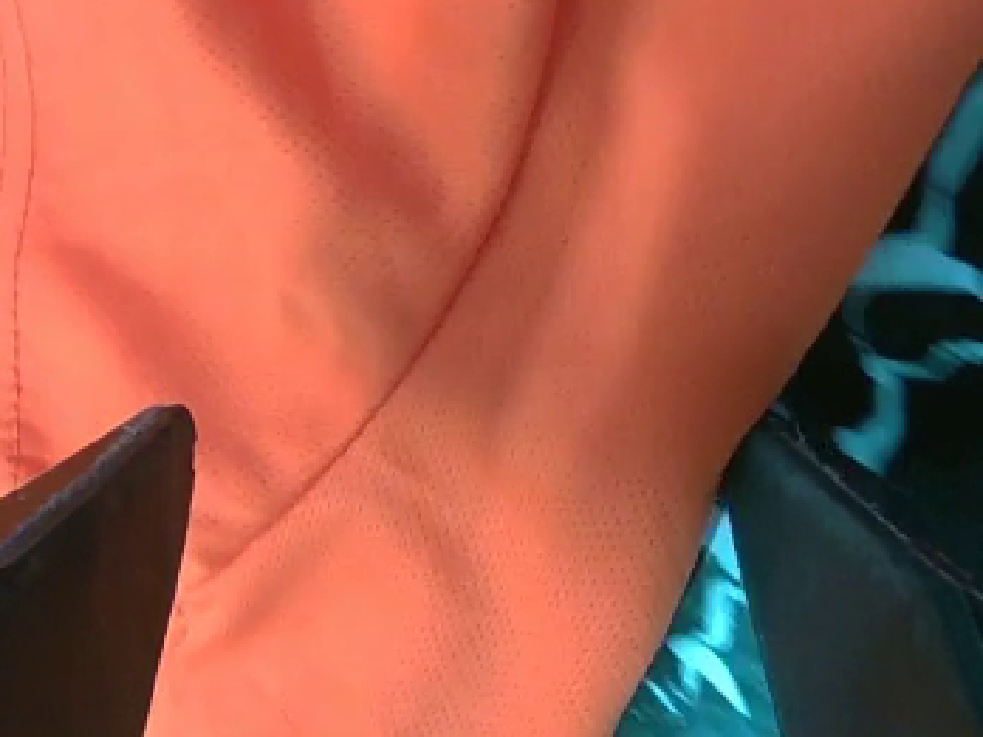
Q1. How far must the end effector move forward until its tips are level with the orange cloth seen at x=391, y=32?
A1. Approx. 0.041 m

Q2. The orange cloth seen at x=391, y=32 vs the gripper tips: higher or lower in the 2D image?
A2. Higher

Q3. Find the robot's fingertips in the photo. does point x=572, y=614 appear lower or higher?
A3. Lower

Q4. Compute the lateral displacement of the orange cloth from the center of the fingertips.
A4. Left 0.009 m

